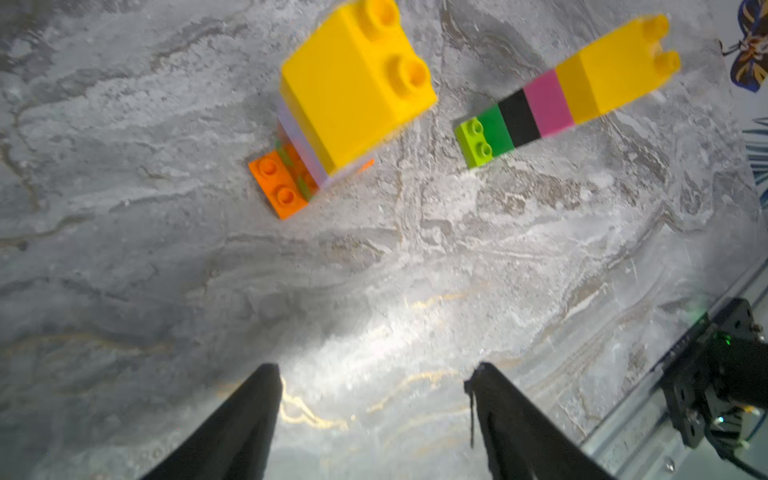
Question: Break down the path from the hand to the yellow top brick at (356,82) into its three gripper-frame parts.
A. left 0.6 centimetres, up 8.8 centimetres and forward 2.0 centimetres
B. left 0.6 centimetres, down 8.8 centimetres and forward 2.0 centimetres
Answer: A.

